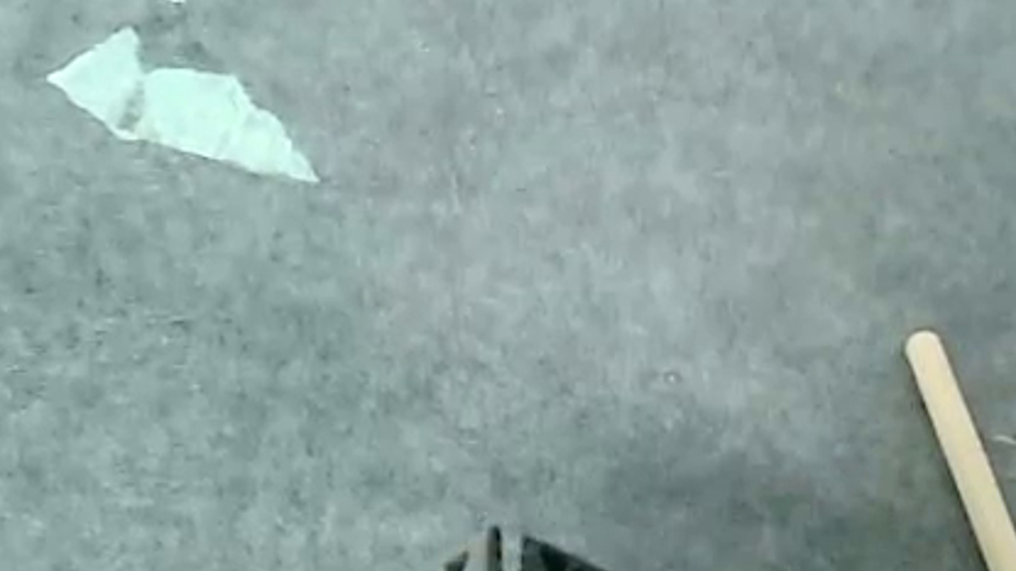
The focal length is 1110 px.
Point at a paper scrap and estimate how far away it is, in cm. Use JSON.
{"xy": [179, 109], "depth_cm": 16.4}
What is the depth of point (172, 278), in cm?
16.0
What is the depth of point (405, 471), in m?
0.158
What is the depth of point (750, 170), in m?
0.166
